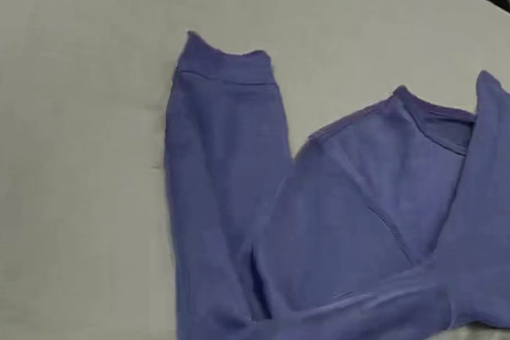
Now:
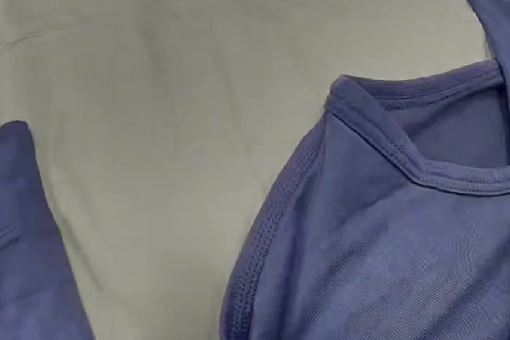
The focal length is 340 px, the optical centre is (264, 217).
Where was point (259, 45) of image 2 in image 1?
[385, 79]
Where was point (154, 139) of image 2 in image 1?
[344, 90]
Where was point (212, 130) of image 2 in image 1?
[365, 97]
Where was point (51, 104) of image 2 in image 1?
[298, 61]
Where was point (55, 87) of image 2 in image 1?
[298, 56]
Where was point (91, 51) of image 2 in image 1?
[314, 51]
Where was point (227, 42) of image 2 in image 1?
[372, 73]
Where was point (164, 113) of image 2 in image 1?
[348, 85]
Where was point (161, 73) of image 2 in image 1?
[346, 72]
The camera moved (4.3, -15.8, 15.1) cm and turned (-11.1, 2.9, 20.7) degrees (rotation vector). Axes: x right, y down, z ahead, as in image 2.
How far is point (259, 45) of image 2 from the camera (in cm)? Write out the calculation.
Same point in image 1: (385, 79)
Lens distortion: too large to triangulate
Depth ≈ 13.8 cm
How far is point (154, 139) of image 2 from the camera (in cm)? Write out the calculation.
Same point in image 1: (344, 90)
Lens distortion: too large to triangulate
Depth ≈ 11.6 cm
